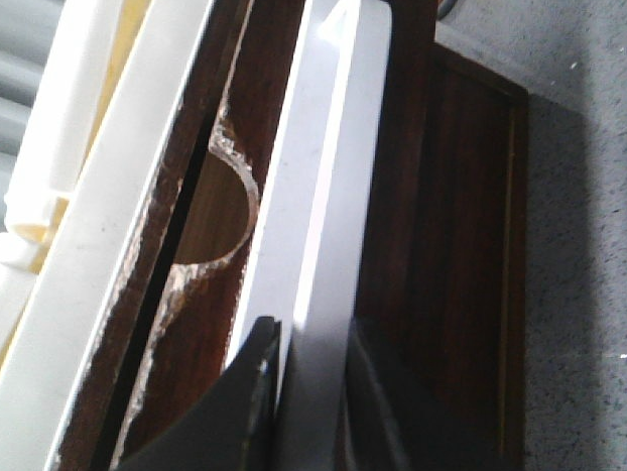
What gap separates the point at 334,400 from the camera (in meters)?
0.098

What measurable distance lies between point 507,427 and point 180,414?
7.32 inches

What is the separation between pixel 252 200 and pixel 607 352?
7.22 inches

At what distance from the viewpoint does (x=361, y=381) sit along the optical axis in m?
0.088

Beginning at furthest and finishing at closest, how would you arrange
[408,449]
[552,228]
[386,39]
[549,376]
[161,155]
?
[552,228], [549,376], [161,155], [386,39], [408,449]

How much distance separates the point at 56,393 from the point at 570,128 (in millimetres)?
292

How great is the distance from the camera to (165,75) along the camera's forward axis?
238 mm

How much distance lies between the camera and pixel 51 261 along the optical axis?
0.202 metres

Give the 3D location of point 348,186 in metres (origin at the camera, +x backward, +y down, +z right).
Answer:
(-0.111, -0.011, 0.008)

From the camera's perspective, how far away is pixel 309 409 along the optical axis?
0.317 ft

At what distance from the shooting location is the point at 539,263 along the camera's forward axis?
0.283m

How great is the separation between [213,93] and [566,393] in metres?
0.224

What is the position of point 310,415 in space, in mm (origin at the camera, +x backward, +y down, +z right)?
(-97, 34, 0)

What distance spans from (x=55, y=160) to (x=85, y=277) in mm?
53

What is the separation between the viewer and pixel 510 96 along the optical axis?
1.031 feet

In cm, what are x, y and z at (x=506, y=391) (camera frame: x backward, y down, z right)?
(-26.1, 8.0, 9.9)

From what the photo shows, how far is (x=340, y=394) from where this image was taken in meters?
0.088

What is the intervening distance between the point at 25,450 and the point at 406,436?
0.170 metres

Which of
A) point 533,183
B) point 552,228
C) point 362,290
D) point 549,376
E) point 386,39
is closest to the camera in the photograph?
point 386,39

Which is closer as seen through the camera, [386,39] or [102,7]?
[386,39]

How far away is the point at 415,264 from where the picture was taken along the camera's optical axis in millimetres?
258

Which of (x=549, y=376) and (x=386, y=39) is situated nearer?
(x=386, y=39)

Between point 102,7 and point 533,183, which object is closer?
point 102,7
